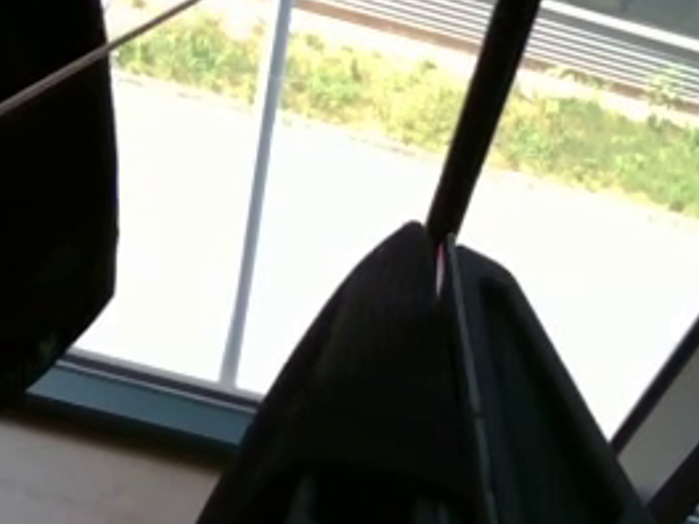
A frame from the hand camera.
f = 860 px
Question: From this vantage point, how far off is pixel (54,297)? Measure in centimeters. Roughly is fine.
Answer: Approximately 73 cm.

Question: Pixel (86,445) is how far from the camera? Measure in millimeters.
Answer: Approximately 1462 mm.

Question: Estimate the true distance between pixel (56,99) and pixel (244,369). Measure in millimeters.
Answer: Approximately 1072 mm.

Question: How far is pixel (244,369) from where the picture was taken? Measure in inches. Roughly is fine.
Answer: Approximately 64 in.

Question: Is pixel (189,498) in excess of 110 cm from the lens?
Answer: Yes.

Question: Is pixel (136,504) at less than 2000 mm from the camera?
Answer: Yes.

